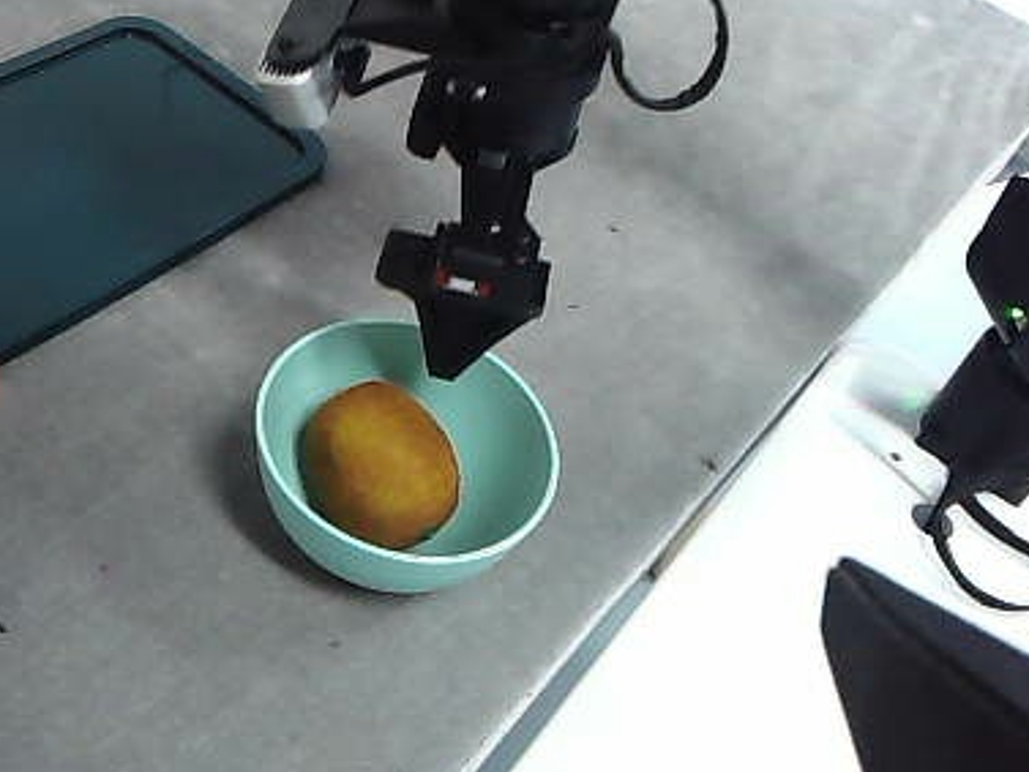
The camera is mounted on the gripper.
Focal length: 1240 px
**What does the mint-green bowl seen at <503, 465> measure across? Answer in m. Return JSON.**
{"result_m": 0.119}

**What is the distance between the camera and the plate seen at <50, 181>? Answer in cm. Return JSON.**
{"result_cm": 61.0}

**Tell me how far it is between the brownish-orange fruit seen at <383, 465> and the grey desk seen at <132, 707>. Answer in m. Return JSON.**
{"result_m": 0.126}

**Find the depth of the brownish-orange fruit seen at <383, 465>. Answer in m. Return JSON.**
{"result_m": 0.479}

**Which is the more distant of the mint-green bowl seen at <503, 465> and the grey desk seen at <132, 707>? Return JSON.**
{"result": "mint-green bowl"}

